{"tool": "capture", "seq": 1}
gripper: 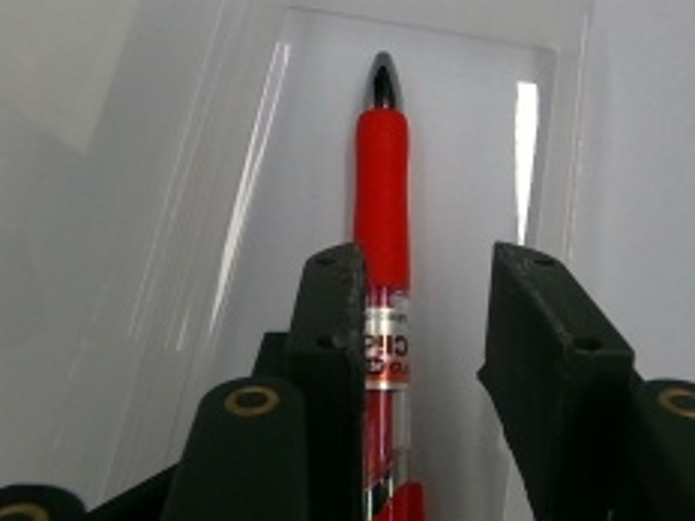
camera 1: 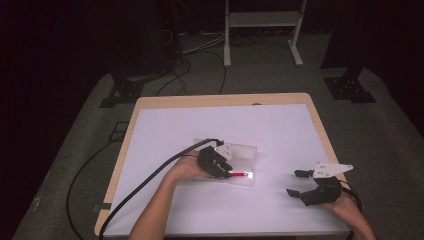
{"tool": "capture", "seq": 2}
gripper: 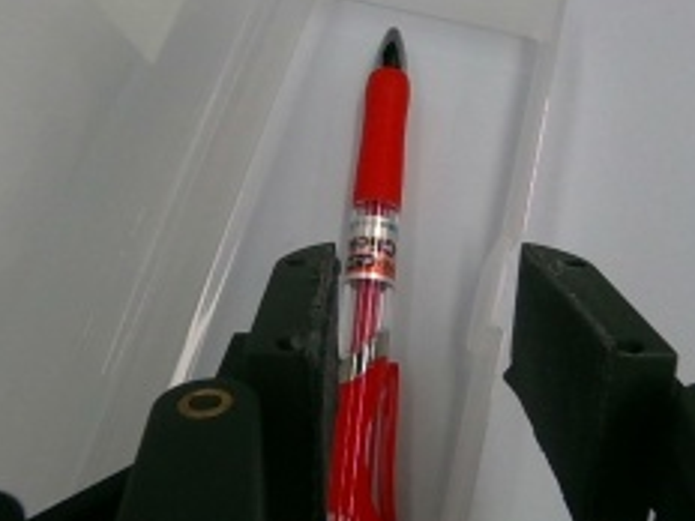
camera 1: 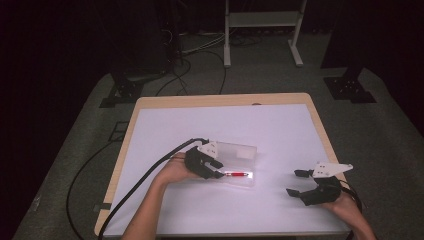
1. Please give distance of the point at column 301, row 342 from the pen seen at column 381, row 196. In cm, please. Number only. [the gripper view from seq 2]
8.5
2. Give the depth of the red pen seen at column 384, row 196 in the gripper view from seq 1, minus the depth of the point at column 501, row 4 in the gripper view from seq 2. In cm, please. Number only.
-5.6
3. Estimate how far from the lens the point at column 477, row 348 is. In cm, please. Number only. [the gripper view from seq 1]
13.5
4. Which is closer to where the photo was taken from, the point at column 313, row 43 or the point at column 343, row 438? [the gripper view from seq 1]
point at column 343, row 438
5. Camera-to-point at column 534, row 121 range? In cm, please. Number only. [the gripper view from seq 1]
14.9
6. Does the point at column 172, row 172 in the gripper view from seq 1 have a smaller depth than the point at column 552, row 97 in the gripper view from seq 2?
Yes.
